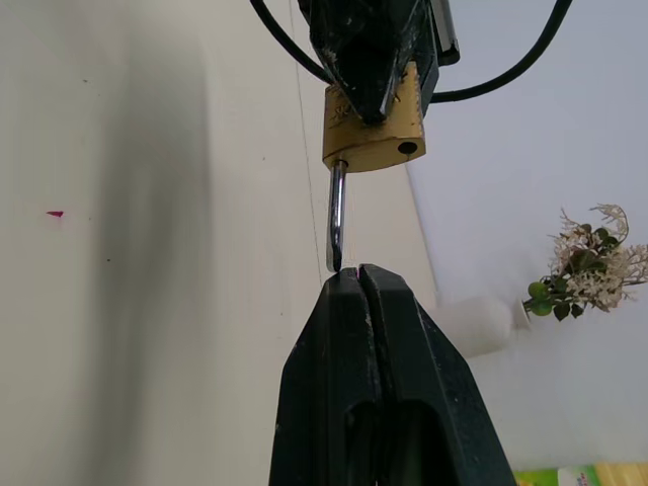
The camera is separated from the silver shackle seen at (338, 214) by 97 millimetres.
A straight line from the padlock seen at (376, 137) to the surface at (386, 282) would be 41 millimetres long.
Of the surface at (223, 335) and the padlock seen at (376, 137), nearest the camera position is the padlock seen at (376, 137).
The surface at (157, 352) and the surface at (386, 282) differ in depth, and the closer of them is the surface at (386, 282).
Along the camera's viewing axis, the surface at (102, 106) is 230 millimetres out.
